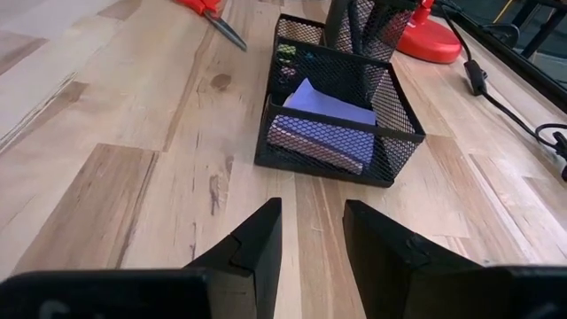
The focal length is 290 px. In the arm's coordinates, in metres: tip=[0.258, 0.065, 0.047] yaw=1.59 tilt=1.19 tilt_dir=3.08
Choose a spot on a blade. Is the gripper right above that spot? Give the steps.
Blade: pixel (217, 21)
Going straight down, the gripper lands at: (285, 281)
Offset right in the picture ≈ -0.093 m
Offset up in the picture ≈ 0.317 m
Picture right, in the arm's axes = (cos(yaw), sin(yaw)) = (cos(1.59), sin(1.59)) = (-0.019, 1.000)
Picture up, in the arm's axes = (-sin(yaw), cos(yaw)) = (-1.000, -0.019)
Move = offset right * picture right + offset up * picture up = -0.093 * (-0.019, 1.000) + 0.317 * (-1.000, -0.019) = (-0.315, -0.099) m
Goal = tip + move = (0.258, 0.065) + (-0.315, -0.099) = (-0.057, -0.034) m
Distance to move = sqrt((-0.315)^2 + (-0.099)^2) = 0.330 m
Lined up (within 0.02 m)? 0.330 >= 0.02, so no
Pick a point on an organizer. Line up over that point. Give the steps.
Organizer: pixel (341, 147)
Going straight down, the gripper lands at: (285, 281)
Offset right in the picture ≈ 0.033 m
Offset up in the picture ≈ 0.083 m
Picture right, in the arm's axes = (cos(yaw), sin(yaw)) = (cos(1.59), sin(1.59)) = (-0.019, 1.000)
Picture up, in the arm's axes = (-sin(yaw), cos(yaw)) = (-1.000, -0.019)
Move = offset right * picture right + offset up * picture up = 0.033 * (-0.019, 1.000) + 0.083 * (-1.000, -0.019) = (-0.084, 0.031) m
Goal = tip + move = (0.258, 0.065) + (-0.084, 0.031) = (0.174, 0.096) m
Distance to move = sqrt((-0.084)^2 + 0.031^2) = 0.090 m
Lined up already (within 0.02 m)? 0.090 >= 0.02, so no
